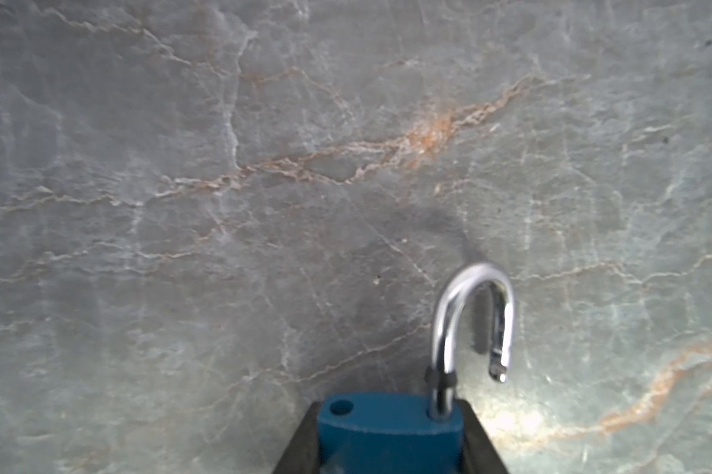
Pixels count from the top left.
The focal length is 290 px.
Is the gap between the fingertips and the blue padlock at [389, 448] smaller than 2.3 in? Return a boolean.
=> True
